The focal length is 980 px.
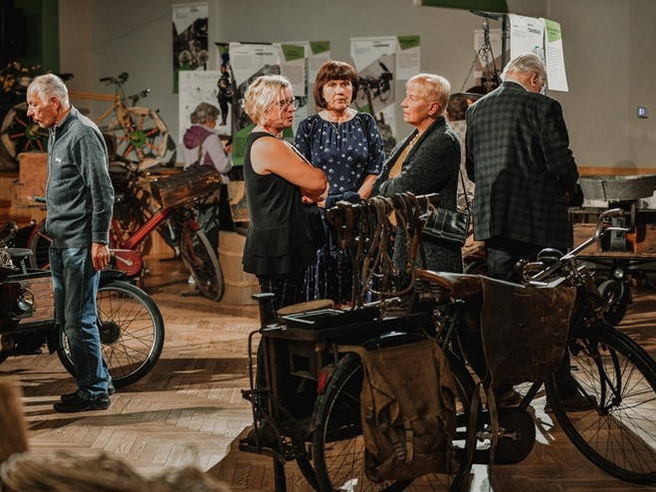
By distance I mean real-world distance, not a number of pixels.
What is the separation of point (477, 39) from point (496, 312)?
7.15m

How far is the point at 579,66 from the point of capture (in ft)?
30.8

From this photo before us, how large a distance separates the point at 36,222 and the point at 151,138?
8.18 ft

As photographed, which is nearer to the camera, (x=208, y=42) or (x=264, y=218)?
(x=264, y=218)

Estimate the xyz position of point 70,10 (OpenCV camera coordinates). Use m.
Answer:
(-3.16, -2.88, 11.92)

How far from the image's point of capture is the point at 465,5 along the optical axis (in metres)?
5.17

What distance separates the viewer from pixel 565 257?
3.49 m

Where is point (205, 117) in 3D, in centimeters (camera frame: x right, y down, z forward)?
(-121, -128, 964)

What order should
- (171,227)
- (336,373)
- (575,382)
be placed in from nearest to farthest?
(336,373)
(575,382)
(171,227)

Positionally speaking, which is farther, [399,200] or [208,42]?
[208,42]

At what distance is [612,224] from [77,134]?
4381 millimetres

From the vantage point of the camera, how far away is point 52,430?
427 cm

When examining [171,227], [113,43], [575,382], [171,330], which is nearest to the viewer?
[575,382]

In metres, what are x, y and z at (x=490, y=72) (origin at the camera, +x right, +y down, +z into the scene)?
(1.43, -1.53, 8.61)

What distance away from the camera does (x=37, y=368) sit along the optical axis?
561 cm

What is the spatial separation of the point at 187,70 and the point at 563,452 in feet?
27.4

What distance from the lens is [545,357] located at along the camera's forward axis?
3.31 metres

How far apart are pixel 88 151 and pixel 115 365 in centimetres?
167

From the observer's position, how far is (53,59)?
11.8 metres

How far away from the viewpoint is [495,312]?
10.4 ft

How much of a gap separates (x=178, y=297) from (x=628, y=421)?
4.97 metres

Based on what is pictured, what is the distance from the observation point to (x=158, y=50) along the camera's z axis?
1167cm

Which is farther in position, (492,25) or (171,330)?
(492,25)
